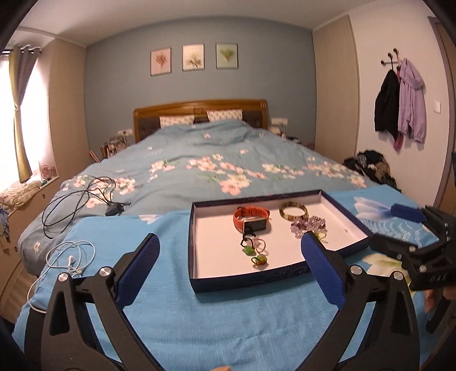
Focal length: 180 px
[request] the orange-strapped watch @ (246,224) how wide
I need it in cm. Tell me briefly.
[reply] Probably around 6.2 centimetres.
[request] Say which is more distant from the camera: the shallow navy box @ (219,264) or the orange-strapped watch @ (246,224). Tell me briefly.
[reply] That would be the orange-strapped watch.
